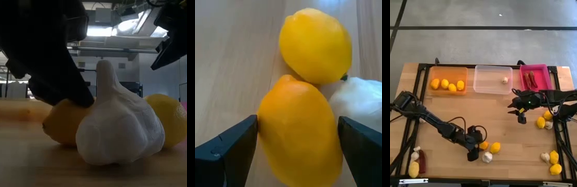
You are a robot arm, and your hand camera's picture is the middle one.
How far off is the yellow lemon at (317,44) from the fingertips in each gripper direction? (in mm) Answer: Right: 19 mm, up: 48 mm, forward: 32 mm.
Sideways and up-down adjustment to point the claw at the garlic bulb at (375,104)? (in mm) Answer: Right: 56 mm, up: 11 mm.
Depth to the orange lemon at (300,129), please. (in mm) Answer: About 95 mm.
